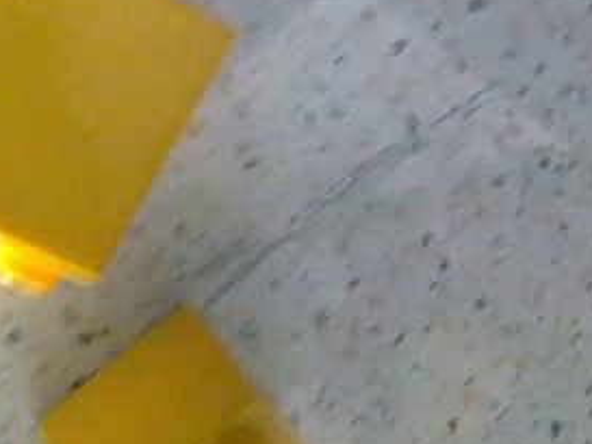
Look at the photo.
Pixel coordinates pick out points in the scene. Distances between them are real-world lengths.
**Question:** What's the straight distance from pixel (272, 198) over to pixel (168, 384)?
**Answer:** 3.8 cm

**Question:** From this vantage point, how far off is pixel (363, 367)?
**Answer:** 17.0 cm

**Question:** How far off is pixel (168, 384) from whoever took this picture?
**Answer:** 13.3 cm

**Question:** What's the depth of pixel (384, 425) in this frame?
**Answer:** 17.5 cm

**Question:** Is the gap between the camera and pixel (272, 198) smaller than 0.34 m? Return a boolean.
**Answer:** true

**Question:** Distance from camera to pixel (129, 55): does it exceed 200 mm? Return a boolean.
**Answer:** false

